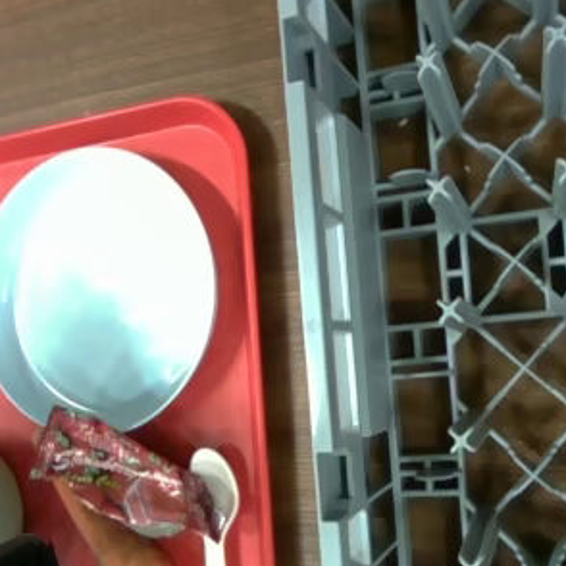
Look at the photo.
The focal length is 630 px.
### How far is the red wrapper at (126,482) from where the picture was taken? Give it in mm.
~357 mm

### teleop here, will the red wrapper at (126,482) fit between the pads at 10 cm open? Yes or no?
yes

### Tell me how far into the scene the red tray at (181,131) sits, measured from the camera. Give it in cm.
~39.9 cm

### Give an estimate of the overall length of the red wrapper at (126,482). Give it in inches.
~4.8 in

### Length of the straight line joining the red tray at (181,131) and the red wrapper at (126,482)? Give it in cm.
~22.0 cm

